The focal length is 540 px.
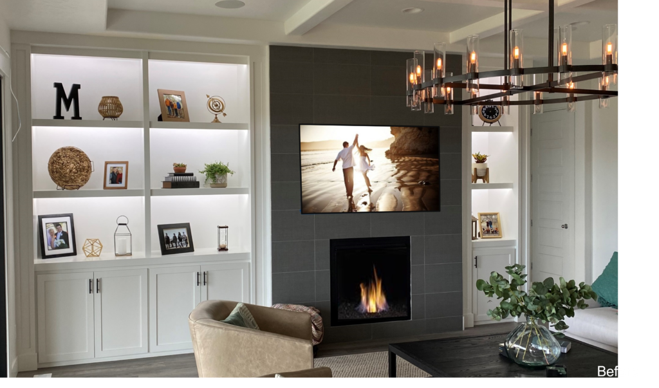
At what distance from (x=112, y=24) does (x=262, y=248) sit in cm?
211

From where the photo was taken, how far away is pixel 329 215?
4660 mm

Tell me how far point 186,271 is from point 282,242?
82 cm

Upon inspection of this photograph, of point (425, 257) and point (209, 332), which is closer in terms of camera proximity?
point (209, 332)

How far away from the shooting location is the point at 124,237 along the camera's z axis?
4.39 m

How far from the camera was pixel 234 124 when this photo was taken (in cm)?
452

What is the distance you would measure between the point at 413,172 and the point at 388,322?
1.37 m

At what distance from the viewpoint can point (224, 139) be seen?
189 inches

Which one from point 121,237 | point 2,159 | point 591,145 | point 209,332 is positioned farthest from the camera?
point 591,145

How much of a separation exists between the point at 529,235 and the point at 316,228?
7.15 ft

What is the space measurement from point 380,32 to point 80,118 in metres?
2.57

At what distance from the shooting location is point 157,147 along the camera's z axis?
464 centimetres

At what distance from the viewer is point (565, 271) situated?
18.0ft

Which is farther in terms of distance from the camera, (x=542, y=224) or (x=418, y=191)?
(x=542, y=224)

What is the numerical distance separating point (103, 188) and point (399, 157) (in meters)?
2.54

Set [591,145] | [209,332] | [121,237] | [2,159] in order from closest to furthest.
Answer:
[209,332] → [2,159] → [121,237] → [591,145]

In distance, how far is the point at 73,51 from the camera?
13.6ft

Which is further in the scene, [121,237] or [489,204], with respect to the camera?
[489,204]

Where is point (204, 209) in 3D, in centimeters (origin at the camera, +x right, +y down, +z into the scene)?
(-112, 14, 477)

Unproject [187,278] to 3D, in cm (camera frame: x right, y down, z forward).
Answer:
(-116, 69, 438)

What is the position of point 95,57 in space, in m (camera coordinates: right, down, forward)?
(-1.85, -1.08, 4.23)

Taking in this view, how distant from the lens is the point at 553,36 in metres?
2.58

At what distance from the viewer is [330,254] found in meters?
4.67
